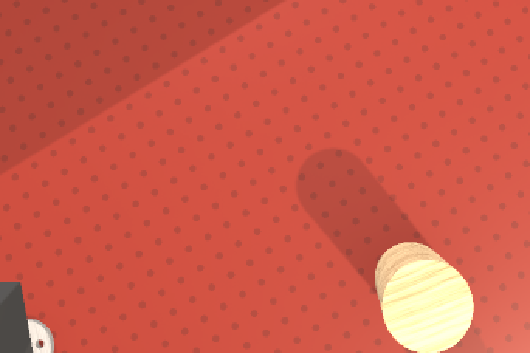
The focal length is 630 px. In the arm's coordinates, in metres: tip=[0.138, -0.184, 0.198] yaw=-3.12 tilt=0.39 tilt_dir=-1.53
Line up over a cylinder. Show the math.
Cylinder: at (422, 298)
Going straight down, the gripper lands at: (324, 239)
Gap right in the picture ≈ 0.037 m
Gap up in the picture ≈ -0.015 m
Picture right, in the arm's axes = (cos(yaw), sin(yaw)) = (cos(-3.12), sin(-3.12)) = (-1.000, -0.022)
Picture up, in the arm's axes = (-sin(yaw), cos(yaw)) = (0.022, -1.000)
Move = gap right × picture right + gap up × picture up = 0.037 × (-1.000, -0.022) + (-0.015) × (0.022, -1.000) = (-0.037, 0.014) m
Goal = tip + move = (0.138, -0.184) + (-0.037, 0.014) = (0.101, -0.170) m
Length of the move = √((-0.037)² + 0.014²) = 0.040 m
Lined up already (within 0.02 m)? 0.040 ≥ 0.02, so no
